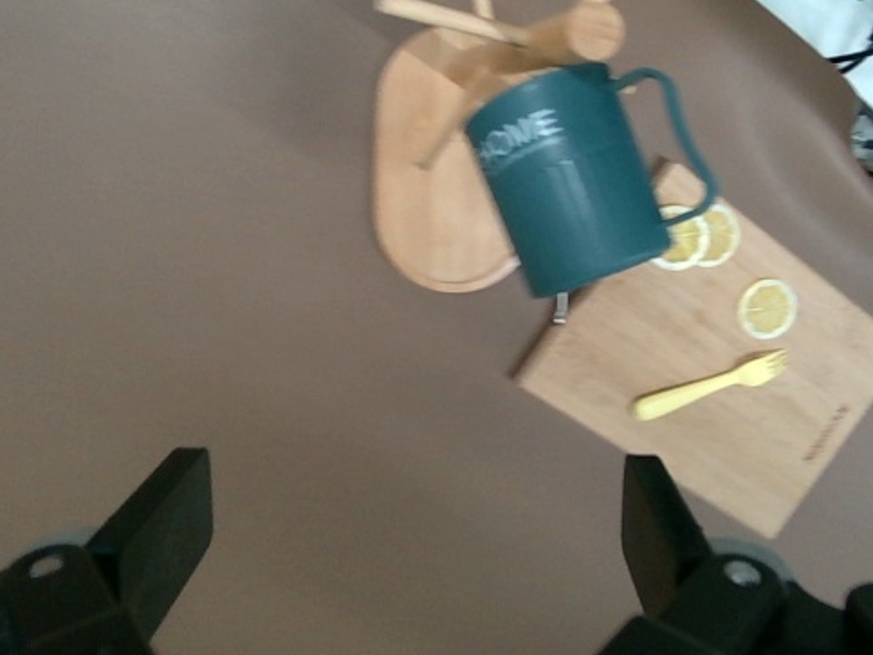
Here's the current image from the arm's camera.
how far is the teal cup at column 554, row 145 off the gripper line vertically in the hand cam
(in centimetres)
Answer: Up: 8.7 centimeters.
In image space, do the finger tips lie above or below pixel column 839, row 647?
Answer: Above.
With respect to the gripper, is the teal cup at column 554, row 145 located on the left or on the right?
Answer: Right.
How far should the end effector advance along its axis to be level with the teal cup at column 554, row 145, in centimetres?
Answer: 15.8 centimeters.
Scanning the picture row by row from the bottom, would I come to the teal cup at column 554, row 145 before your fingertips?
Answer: No.
